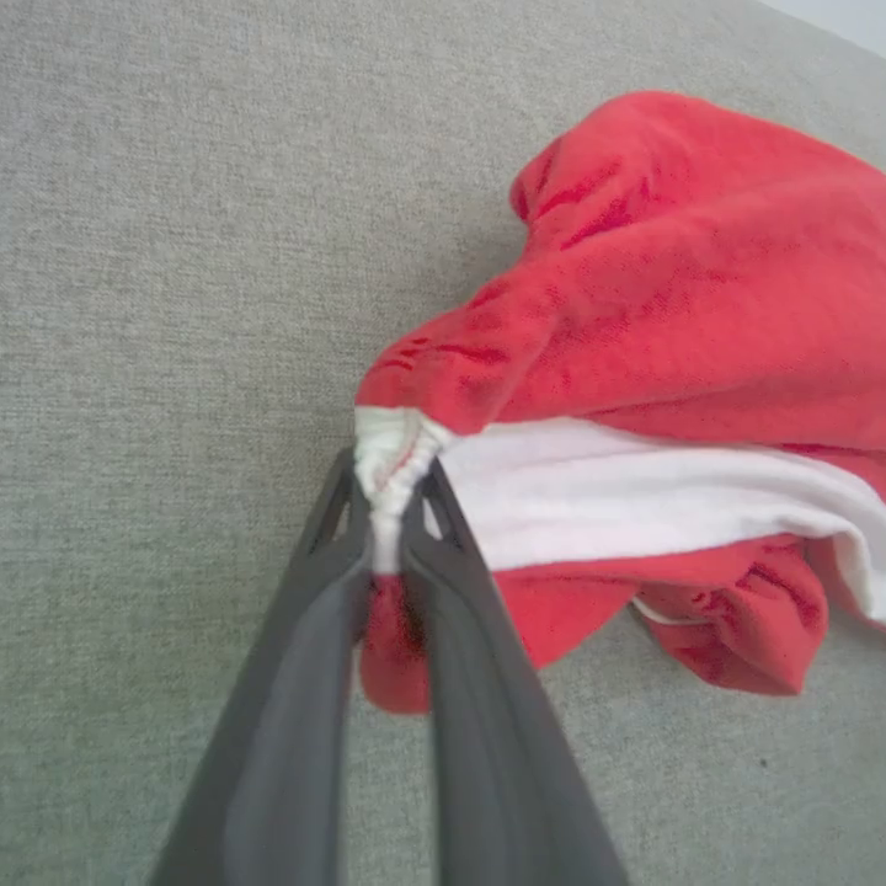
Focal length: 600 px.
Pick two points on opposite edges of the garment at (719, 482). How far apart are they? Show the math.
Real size ≈ 14.6 cm
Edge pixels: (714, 684), (731, 111)
Size in the image = √((731 - 714)² + (684 - 111)²) = 573 px
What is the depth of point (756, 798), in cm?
16.0
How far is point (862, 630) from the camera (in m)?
0.189
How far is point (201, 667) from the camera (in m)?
0.121
